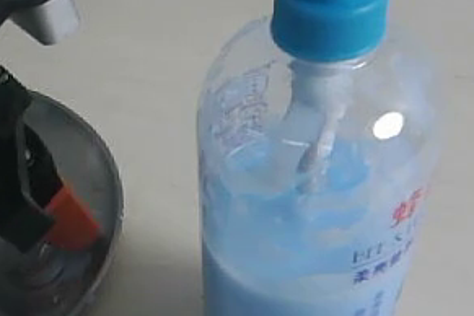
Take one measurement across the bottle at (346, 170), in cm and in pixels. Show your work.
Physical size ≈ 8.0 cm
Endpoints: (199, 170), (430, 170)
Size in the image = 430 − 199 = 231 px
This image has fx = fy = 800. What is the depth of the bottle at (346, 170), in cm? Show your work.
Depth = focal length × physical size ÷ size in the image = 800 × 8.0 ÷ 231 = 27.7 cm
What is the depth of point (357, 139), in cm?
26.2
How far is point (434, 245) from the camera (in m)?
0.45
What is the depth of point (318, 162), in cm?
26.4
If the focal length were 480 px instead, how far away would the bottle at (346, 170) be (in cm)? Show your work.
Depth = focal length × physical size ÷ size in the image = 480 × 8.0 ÷ 231 = 16.6 cm
